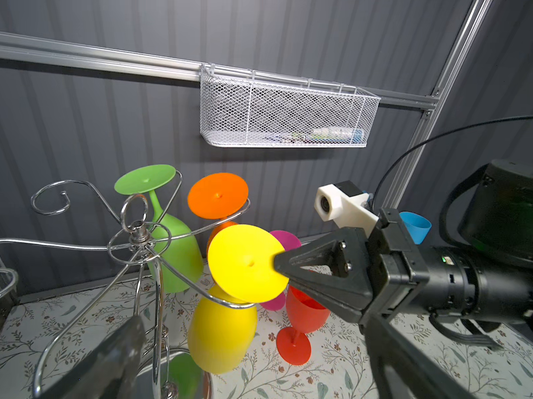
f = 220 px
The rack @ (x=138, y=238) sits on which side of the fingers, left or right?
left

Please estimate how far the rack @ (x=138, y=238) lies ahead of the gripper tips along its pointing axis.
around 11.3 centimeters

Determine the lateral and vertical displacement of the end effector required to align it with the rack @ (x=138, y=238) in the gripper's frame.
left by 10.7 centimeters; down by 3.7 centimeters

